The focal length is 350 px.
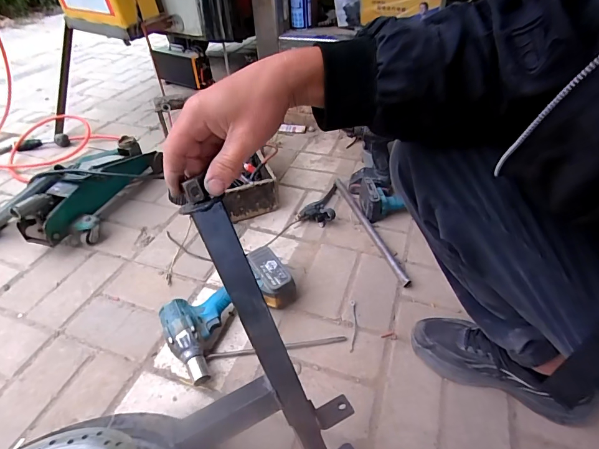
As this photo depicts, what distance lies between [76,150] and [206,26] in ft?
2.035

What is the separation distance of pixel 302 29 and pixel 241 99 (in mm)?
982

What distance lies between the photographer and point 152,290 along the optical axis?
73.7 centimetres

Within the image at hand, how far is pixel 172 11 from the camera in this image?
1.064 meters

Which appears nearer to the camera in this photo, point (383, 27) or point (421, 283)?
point (383, 27)

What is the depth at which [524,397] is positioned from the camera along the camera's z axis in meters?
0.532

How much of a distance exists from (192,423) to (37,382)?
40.4 cm

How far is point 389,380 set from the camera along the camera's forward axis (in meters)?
0.582

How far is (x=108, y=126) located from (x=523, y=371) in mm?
1428

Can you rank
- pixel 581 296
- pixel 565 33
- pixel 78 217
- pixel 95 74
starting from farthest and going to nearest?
pixel 95 74 → pixel 78 217 → pixel 581 296 → pixel 565 33

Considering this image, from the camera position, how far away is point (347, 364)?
1.981ft

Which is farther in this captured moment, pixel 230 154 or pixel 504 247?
pixel 504 247

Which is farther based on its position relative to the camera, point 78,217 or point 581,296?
point 78,217

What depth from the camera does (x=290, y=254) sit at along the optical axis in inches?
32.07

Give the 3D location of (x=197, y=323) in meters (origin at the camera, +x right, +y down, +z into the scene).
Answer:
(-0.178, 0.173, 0.619)

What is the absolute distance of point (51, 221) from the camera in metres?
0.773

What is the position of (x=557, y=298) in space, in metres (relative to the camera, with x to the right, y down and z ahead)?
(0.253, 0.072, 0.346)

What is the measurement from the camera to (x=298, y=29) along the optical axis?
3.666 ft

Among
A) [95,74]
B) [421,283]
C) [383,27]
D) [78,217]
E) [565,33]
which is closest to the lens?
[565,33]

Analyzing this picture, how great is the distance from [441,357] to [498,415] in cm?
11.1

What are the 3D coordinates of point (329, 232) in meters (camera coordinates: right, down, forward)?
(0.072, 0.020, 0.860)

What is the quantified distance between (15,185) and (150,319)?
708 millimetres

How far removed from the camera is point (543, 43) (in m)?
0.247
